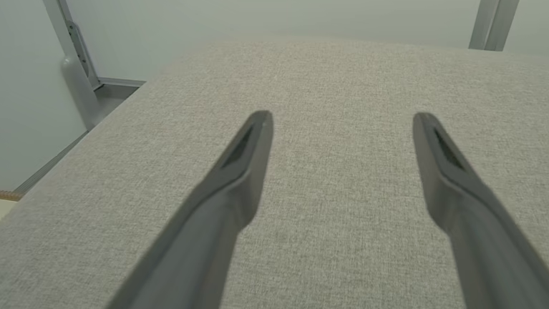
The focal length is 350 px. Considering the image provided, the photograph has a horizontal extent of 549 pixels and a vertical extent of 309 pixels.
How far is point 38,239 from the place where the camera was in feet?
0.852

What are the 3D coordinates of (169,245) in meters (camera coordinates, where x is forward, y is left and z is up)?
(0.071, 0.019, -0.017)

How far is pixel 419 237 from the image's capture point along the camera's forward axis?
0.722 ft

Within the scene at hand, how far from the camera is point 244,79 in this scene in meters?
0.390

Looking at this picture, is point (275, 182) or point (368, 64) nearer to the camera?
point (275, 182)

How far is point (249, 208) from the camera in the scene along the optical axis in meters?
0.090

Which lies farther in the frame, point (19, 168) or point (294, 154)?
point (19, 168)

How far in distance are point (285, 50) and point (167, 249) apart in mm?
404

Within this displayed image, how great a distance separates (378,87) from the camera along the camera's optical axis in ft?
1.137

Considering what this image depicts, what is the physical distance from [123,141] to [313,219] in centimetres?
19.3

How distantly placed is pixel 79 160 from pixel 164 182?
9.6 centimetres

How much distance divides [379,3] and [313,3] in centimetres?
14.6

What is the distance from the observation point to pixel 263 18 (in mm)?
782

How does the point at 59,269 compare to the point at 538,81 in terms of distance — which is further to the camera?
the point at 538,81

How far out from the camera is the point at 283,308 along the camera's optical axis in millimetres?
206

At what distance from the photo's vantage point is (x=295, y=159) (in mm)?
280

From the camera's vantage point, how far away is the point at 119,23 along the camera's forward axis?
35.13 inches

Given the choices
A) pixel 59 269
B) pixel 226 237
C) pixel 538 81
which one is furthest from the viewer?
pixel 538 81

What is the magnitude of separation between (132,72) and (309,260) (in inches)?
35.62

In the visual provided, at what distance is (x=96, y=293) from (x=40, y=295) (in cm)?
3.2

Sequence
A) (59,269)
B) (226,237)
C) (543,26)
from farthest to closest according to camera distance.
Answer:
(543,26) → (59,269) → (226,237)

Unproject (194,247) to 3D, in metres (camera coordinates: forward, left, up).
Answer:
(0.072, 0.015, -0.017)

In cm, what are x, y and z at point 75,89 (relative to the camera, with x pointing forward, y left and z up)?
(76.1, 40.2, 13.5)
